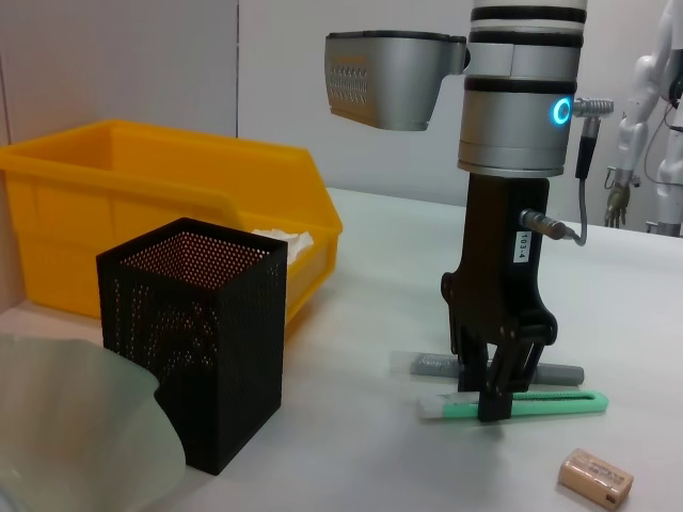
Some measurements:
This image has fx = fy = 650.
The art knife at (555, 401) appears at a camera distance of 41.5 cm.
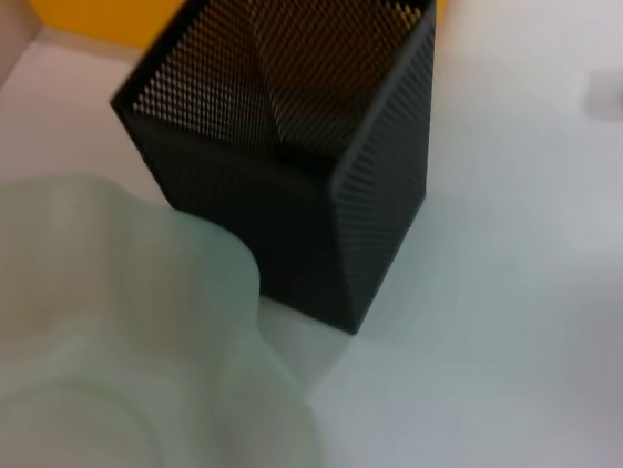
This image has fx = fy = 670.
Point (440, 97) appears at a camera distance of 32.0 cm.
